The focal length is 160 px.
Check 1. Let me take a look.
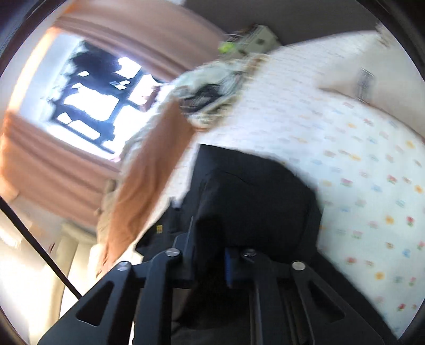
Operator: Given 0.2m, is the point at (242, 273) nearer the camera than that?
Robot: Yes
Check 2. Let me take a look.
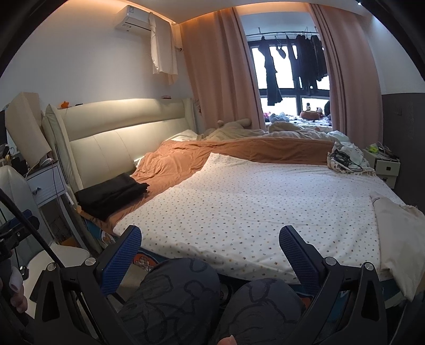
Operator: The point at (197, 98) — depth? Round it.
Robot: 1.8m
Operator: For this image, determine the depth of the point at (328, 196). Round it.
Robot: 0.6m
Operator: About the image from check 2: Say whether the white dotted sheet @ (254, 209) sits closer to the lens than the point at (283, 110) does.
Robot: Yes
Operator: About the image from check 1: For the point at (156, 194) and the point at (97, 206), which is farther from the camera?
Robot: The point at (97, 206)
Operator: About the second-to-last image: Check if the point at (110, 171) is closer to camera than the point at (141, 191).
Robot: No
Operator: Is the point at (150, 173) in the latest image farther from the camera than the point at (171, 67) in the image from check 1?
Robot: No
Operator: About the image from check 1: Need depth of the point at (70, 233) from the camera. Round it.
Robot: 1.4m
